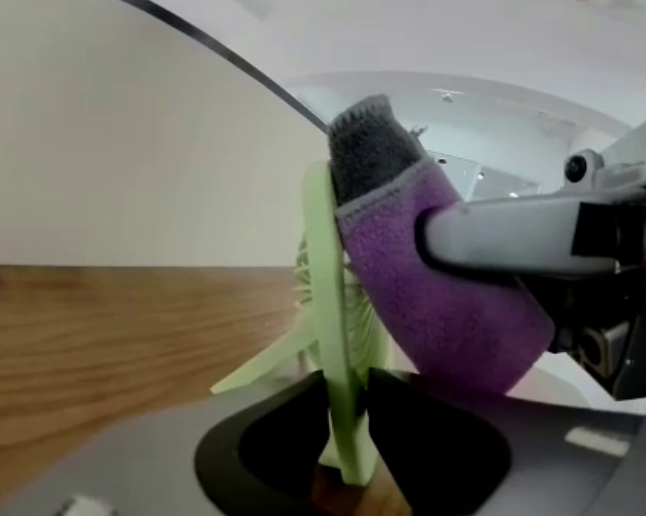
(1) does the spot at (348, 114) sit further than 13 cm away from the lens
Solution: No
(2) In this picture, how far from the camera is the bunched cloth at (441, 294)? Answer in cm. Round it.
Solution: 8 cm
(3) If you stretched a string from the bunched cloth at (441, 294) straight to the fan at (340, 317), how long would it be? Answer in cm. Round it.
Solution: 4 cm
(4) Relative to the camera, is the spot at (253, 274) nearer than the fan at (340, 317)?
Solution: No
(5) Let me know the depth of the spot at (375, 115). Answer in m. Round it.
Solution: 0.07 m
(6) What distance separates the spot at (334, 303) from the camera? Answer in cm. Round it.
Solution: 9 cm
